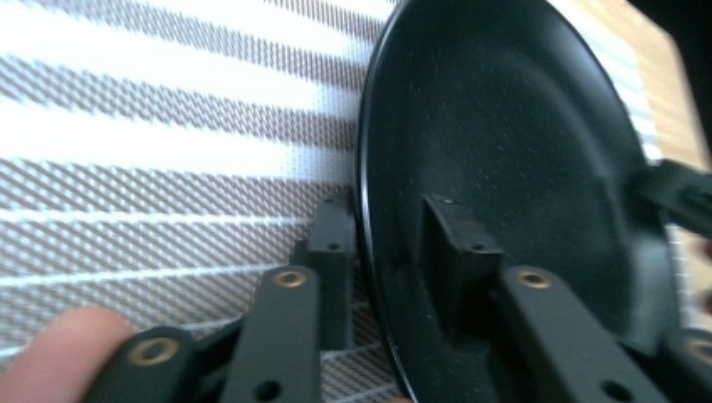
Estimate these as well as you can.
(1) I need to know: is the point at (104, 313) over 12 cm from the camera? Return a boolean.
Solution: False
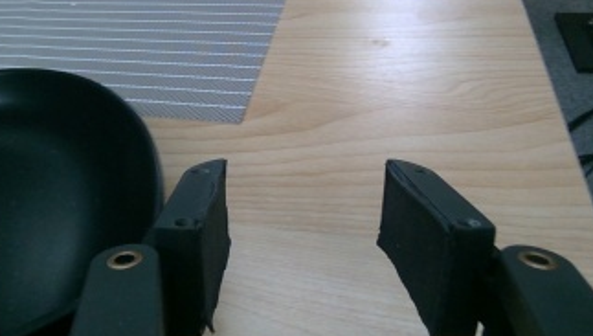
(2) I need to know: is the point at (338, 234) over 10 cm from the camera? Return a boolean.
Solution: True
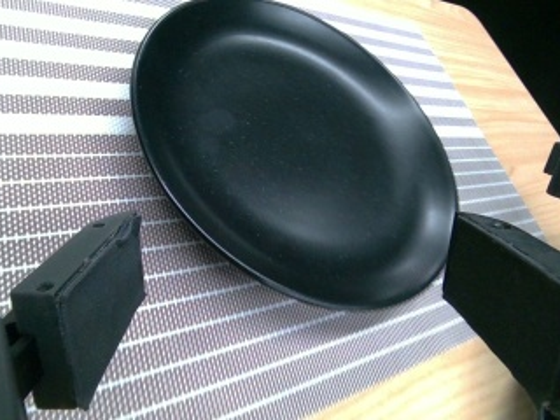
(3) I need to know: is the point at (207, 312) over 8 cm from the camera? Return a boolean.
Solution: True
